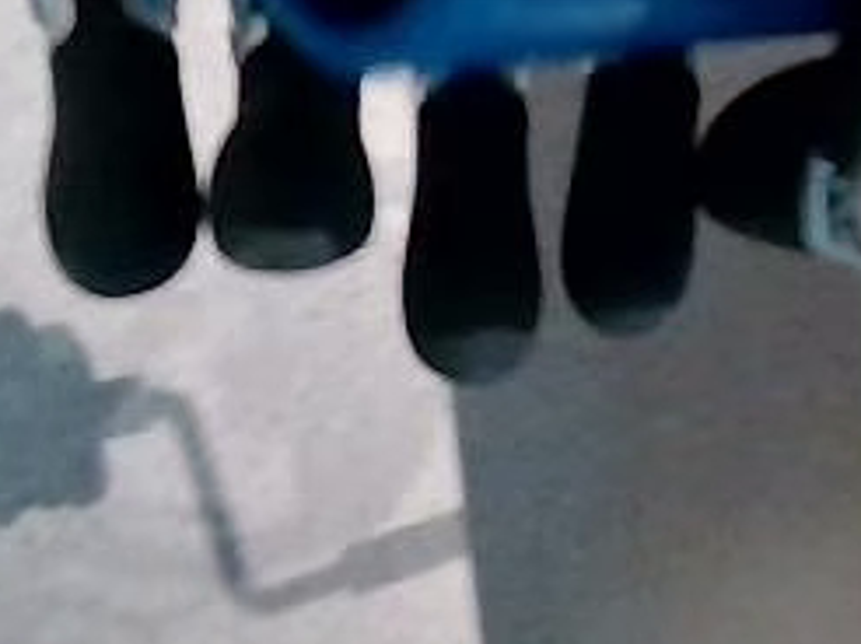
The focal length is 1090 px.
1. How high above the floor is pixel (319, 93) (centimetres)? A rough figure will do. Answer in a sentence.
Pixel (319, 93) is 32cm above the floor.
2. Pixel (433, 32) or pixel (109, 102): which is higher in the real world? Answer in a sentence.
The one that's higher is pixel (433, 32).
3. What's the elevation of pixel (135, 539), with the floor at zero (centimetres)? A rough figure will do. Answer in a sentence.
Measured up from the floor, pixel (135, 539) is at 0cm.
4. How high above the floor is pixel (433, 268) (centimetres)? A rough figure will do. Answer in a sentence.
Relative to the floor, the height of pixel (433, 268) is 32cm.
